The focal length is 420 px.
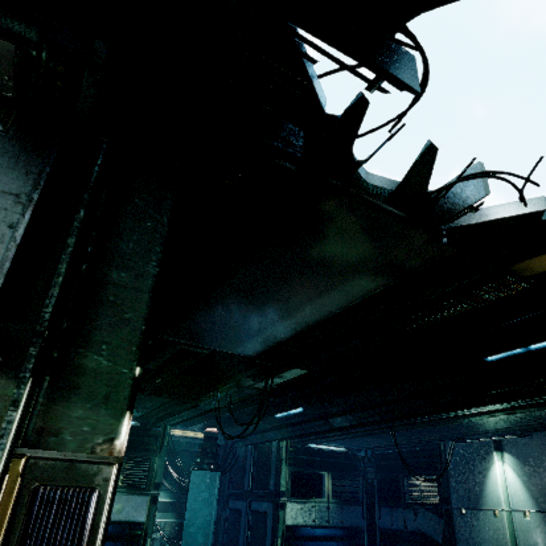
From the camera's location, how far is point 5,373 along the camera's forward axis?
1307 mm

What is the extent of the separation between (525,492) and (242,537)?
8695 mm

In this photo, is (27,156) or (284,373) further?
(284,373)

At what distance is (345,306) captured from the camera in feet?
14.0

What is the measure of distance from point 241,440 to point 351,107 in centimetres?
1458

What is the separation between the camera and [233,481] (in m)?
15.4

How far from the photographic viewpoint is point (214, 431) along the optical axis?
1360 centimetres

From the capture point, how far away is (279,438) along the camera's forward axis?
13.3 meters

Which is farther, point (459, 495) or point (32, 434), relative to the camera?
point (459, 495)

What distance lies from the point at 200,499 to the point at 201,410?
5429 millimetres

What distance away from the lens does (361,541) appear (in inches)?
530

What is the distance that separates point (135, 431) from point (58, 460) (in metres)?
11.2

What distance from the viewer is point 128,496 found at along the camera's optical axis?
10704mm

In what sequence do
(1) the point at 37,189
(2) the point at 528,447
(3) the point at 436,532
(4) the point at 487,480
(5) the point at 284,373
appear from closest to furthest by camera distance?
(1) the point at 37,189 < (5) the point at 284,373 < (2) the point at 528,447 < (4) the point at 487,480 < (3) the point at 436,532

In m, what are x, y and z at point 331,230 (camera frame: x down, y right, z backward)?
(-0.31, 0.44, -3.13)

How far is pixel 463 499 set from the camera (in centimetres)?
1097

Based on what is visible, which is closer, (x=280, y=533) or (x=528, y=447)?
(x=528, y=447)

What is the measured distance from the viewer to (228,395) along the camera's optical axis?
774 cm

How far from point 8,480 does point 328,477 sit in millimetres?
14000

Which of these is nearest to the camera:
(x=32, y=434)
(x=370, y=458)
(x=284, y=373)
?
(x=32, y=434)

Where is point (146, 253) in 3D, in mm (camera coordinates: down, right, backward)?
(-76, -489, -1685)

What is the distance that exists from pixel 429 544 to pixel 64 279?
13544 millimetres

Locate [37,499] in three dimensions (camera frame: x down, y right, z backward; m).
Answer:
(0.64, -0.66, -1.22)
